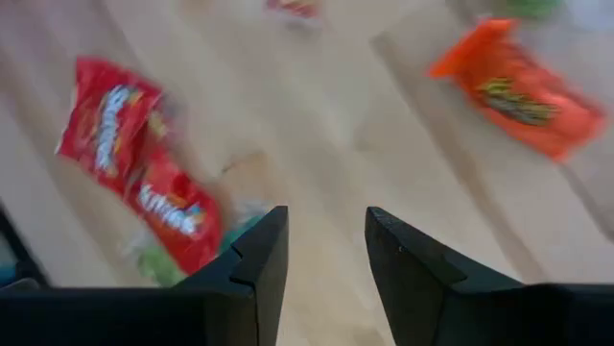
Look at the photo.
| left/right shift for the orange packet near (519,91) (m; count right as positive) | 0.09 |
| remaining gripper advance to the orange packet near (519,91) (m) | 0.05 |
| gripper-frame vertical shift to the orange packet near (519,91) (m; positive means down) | -0.04 |
